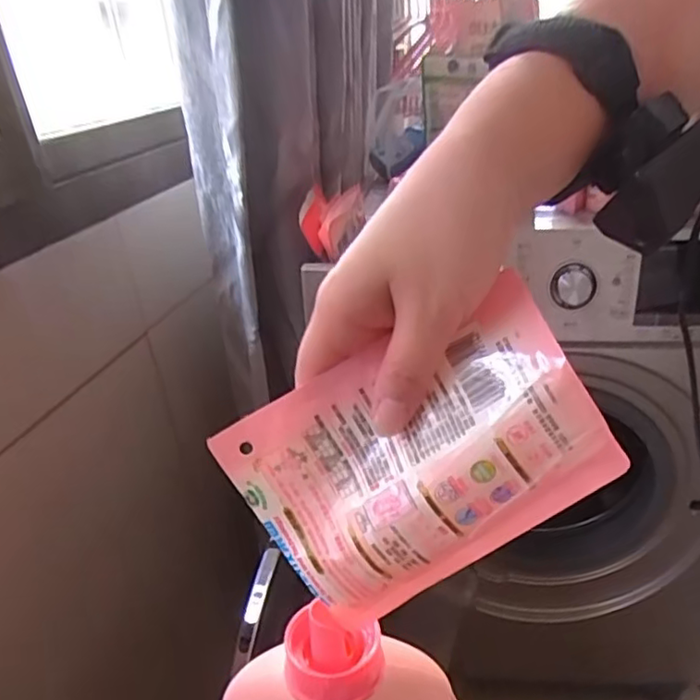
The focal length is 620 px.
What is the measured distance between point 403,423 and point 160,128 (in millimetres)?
692

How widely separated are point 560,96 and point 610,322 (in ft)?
1.681

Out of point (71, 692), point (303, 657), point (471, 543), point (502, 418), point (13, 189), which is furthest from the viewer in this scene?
point (71, 692)

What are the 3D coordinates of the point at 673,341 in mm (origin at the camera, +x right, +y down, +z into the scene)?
(383, -9, 701)

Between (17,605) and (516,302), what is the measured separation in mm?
732

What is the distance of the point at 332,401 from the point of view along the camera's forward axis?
0.855ft

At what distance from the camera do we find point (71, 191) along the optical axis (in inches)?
26.72

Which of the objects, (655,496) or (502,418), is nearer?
(502,418)

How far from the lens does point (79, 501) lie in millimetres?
787

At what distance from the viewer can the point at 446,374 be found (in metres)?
0.246

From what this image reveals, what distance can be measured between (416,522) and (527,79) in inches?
7.16

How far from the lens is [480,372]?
0.782ft

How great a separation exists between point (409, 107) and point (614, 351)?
0.568 meters

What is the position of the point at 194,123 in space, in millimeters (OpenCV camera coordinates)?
(-149, -218, 678)

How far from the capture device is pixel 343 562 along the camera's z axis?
25.6cm

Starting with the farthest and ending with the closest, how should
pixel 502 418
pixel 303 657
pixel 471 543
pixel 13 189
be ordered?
pixel 13 189 → pixel 303 657 → pixel 471 543 → pixel 502 418

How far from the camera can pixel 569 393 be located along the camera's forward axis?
0.728 feet

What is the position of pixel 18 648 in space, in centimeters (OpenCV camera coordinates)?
(-38.1, 34.9, 72.3)

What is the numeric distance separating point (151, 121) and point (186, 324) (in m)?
0.247

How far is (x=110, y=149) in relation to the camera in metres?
0.742

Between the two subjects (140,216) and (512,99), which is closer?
(512,99)

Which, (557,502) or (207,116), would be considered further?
(207,116)

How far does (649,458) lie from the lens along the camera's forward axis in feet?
2.655
